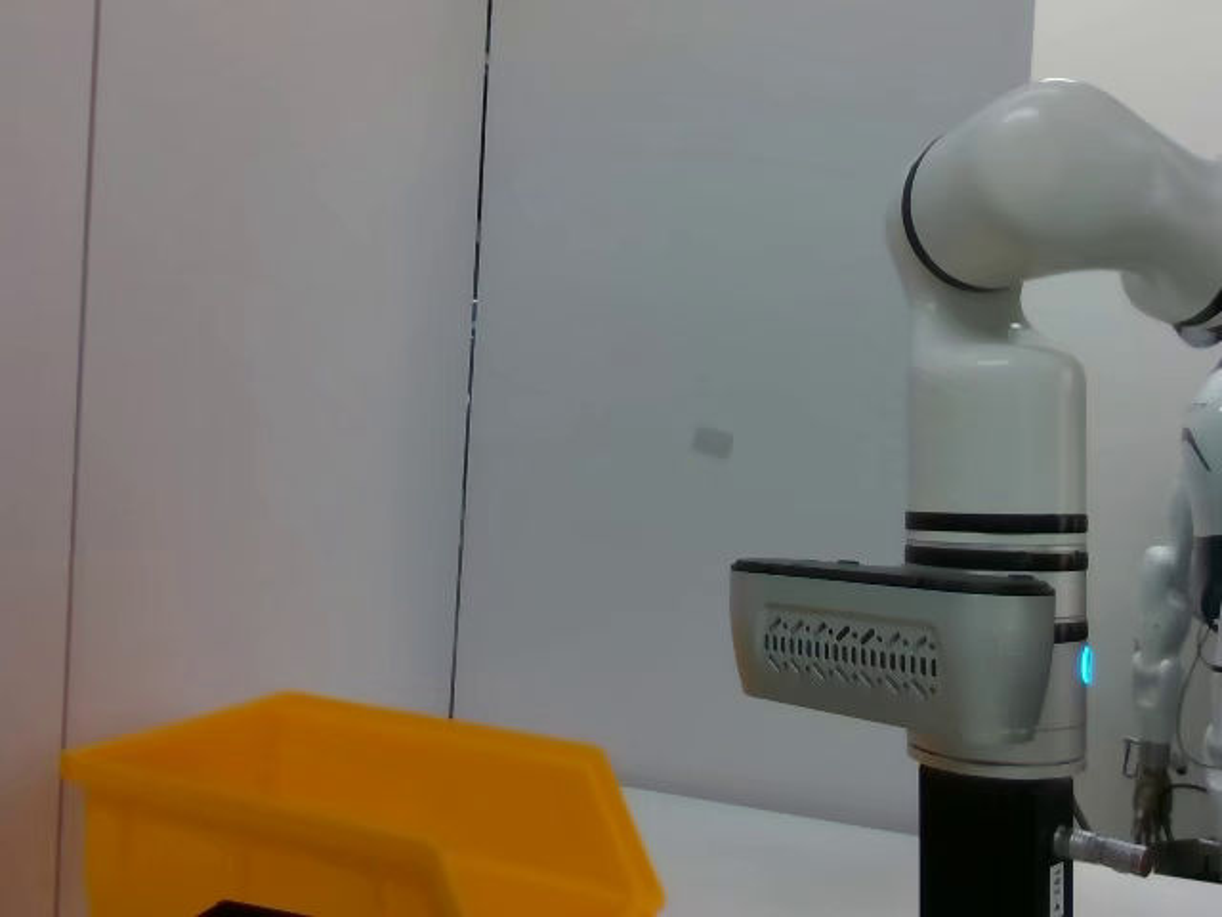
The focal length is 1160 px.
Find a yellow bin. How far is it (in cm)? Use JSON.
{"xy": [291, 782], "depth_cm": 58.3}
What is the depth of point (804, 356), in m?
0.833
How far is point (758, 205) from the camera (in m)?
0.841
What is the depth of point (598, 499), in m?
0.876
